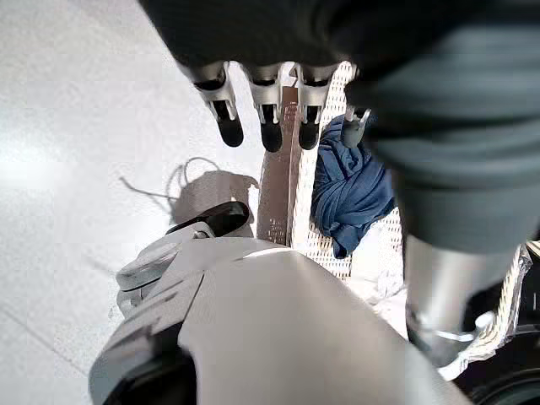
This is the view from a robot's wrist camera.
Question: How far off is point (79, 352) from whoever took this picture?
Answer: I'd estimate 23.9 inches.

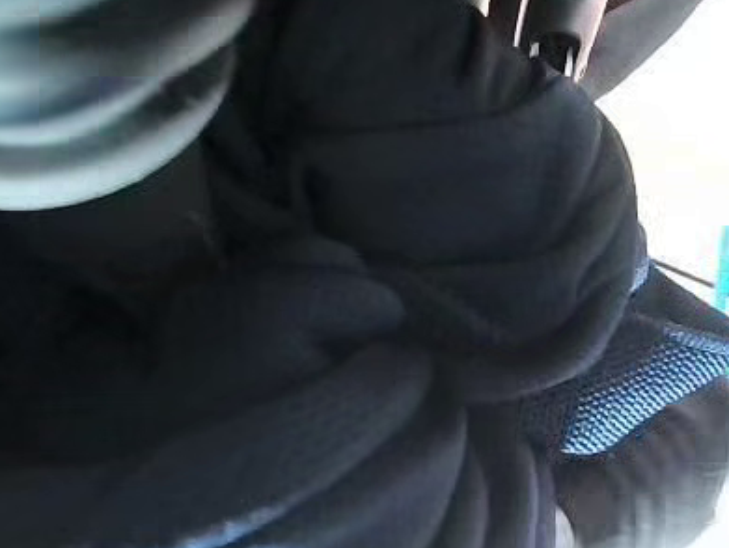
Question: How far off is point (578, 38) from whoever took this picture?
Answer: I'd estimate 4.5 inches.

